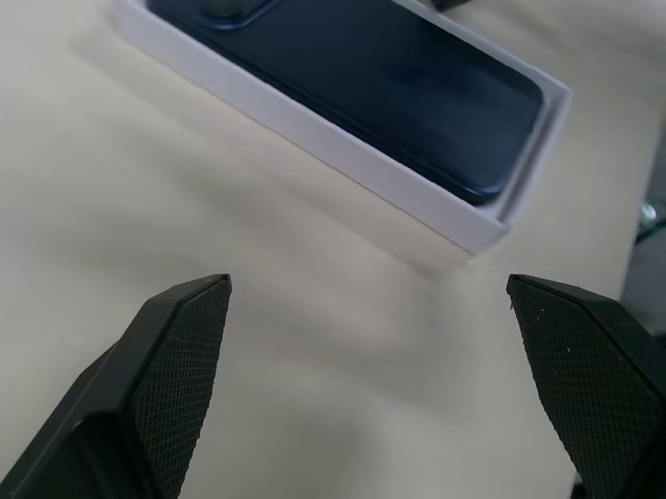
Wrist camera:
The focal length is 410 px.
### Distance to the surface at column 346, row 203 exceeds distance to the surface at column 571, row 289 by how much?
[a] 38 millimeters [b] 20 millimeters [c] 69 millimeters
[c] 69 millimeters

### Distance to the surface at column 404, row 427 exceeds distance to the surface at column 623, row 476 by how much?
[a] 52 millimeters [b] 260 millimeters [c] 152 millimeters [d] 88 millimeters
[a] 52 millimeters

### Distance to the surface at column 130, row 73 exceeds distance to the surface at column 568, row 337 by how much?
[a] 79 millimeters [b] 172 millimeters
[a] 79 millimeters

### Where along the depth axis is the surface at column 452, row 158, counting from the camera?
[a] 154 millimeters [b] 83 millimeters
[a] 154 millimeters

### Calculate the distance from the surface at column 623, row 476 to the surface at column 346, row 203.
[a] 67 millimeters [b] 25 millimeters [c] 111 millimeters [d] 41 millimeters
[c] 111 millimeters

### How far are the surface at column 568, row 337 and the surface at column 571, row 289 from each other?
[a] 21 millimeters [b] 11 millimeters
[b] 11 millimeters

